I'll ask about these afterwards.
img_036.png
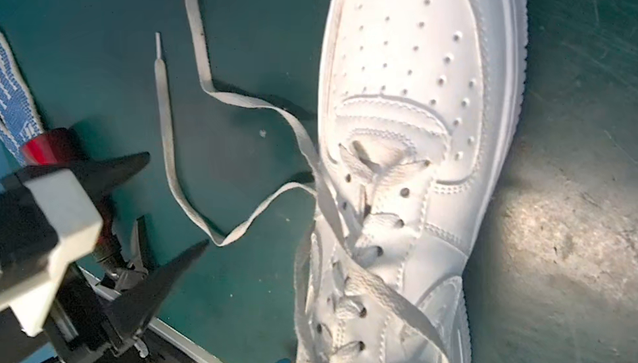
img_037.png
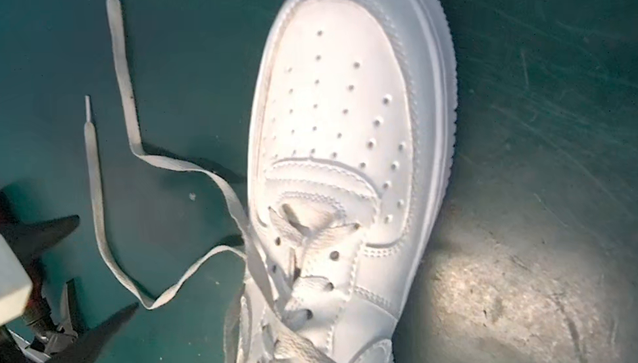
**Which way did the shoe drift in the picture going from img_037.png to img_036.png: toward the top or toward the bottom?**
Toward the top

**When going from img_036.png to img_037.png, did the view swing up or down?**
Up

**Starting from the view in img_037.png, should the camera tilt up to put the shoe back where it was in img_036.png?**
No

